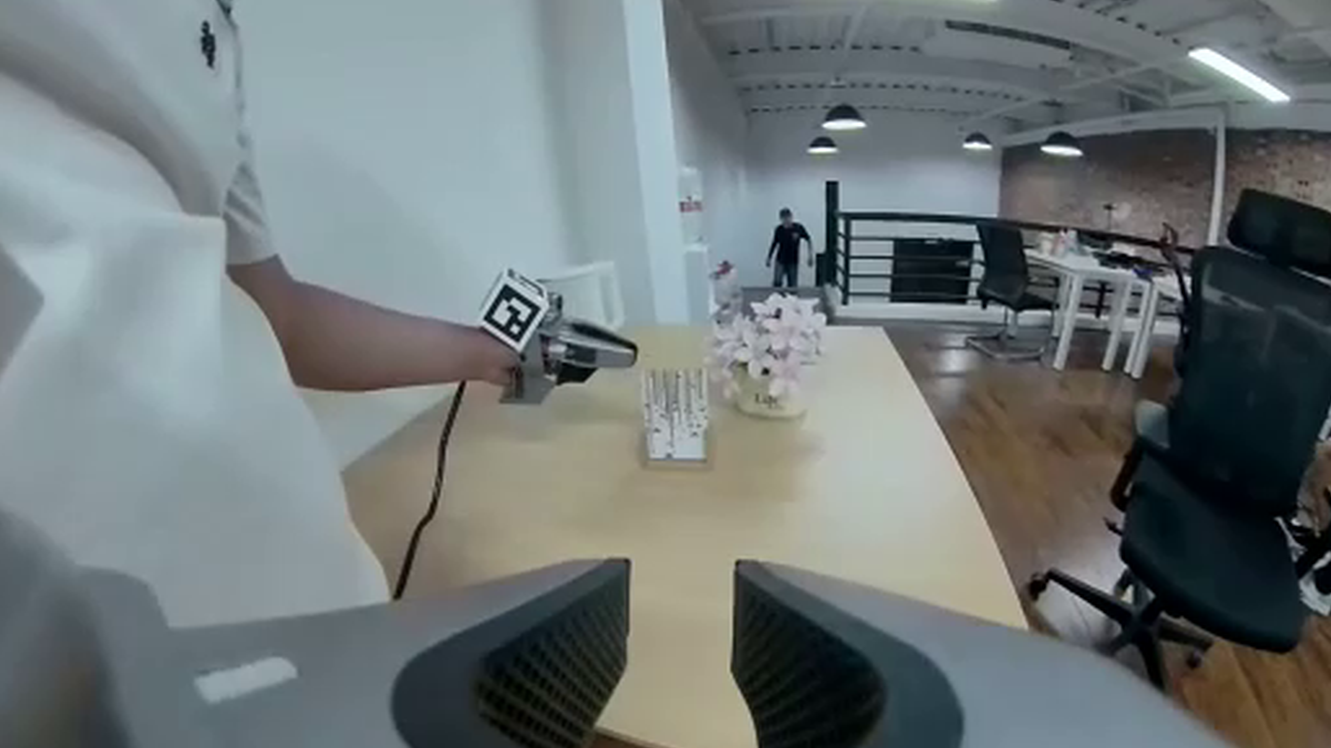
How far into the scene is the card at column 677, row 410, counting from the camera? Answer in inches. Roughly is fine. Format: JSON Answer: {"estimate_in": 20}
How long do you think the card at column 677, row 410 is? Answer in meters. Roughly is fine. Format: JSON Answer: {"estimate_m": 0.13}
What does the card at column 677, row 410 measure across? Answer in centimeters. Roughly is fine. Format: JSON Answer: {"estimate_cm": 9}
